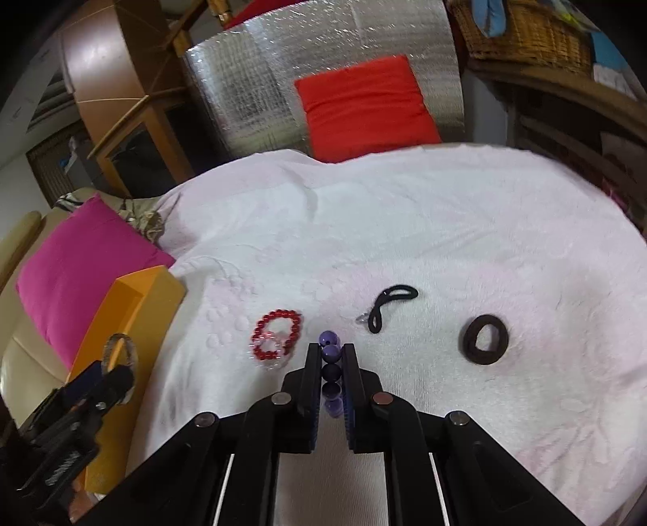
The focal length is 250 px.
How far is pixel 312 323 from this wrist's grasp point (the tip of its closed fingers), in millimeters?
127

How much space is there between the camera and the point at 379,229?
0.323m

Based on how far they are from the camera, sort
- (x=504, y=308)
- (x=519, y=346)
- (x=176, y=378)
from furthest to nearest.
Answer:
(x=176, y=378) > (x=504, y=308) > (x=519, y=346)

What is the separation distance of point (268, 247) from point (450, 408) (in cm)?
32.6

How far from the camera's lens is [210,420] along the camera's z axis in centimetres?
6.2

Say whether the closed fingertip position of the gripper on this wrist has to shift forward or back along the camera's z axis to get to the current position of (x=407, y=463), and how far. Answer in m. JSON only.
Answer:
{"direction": "back", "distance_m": 0.082}

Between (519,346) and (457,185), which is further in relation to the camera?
(457,185)

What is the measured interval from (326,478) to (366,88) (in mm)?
902

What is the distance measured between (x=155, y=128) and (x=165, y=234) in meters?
0.445

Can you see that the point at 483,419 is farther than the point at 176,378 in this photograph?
No

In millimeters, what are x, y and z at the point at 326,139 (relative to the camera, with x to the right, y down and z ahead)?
(-2, -433, 652)

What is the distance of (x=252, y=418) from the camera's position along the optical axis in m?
0.064

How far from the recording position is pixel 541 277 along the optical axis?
196 mm

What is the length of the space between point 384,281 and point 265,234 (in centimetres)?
24.0

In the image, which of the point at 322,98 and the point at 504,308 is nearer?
the point at 504,308

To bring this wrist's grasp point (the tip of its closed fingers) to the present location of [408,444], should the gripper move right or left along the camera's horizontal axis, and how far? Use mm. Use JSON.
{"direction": "right", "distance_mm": 20}

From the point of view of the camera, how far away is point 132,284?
37.9 centimetres

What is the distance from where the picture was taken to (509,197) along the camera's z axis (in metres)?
0.300

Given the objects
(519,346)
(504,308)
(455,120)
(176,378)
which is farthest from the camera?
(455,120)

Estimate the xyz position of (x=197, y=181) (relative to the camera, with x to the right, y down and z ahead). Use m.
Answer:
(-0.375, -0.298, 0.600)

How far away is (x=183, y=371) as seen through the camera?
25.3 cm

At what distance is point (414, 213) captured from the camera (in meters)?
0.327

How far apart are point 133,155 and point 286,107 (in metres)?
0.627

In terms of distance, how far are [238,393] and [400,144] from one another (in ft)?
2.345

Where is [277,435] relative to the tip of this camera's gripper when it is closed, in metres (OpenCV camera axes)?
(-0.016, 0.008, -0.066)

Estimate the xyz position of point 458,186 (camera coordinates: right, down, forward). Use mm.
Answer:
(218, -163, 349)

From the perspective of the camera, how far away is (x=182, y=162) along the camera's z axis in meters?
0.718
